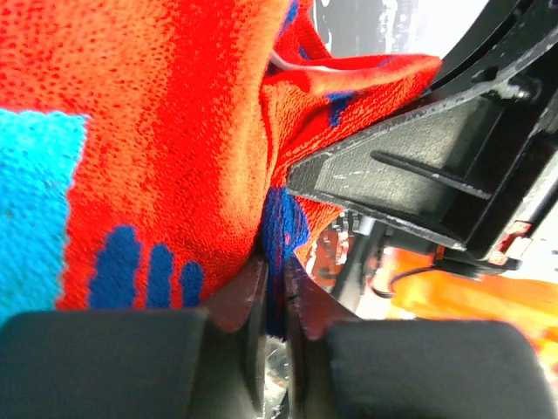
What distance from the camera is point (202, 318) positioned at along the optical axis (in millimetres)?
36

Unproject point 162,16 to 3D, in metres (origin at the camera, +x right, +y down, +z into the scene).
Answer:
(-0.025, -0.041, 0.071)

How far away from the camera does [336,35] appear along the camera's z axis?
17.5 centimetres

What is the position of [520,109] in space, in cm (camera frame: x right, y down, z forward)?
(8.8, -3.8, 12.4)

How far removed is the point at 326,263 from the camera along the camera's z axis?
27.2 centimetres

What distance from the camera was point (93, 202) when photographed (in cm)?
7.2

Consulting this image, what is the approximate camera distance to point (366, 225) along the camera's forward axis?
0.385 metres

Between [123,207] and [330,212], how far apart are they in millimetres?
87

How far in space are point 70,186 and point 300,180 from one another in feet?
0.268

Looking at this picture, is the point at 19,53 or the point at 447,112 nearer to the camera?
the point at 19,53

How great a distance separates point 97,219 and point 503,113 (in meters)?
0.143

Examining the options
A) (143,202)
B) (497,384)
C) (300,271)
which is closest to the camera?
(497,384)

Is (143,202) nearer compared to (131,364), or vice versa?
(131,364)

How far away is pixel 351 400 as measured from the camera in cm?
3.1

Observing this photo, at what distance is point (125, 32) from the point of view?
0.066 metres

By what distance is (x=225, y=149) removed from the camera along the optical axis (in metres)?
0.092

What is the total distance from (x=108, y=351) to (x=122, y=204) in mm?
53
